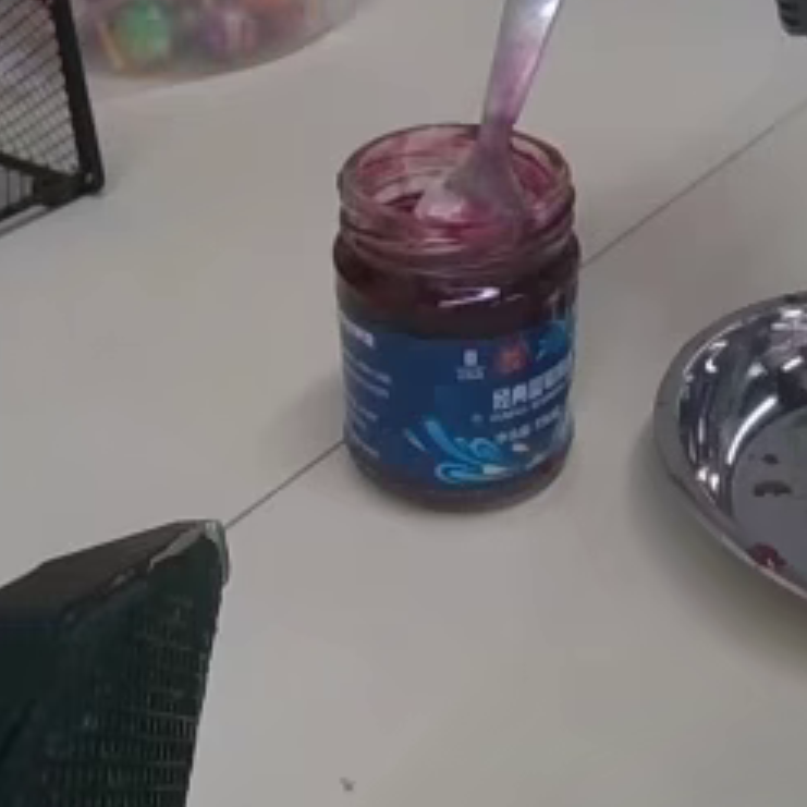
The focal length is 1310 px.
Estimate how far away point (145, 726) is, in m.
0.082
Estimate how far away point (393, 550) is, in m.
0.317
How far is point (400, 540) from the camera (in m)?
0.320
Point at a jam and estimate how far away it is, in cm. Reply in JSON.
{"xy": [459, 292], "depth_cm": 28.8}
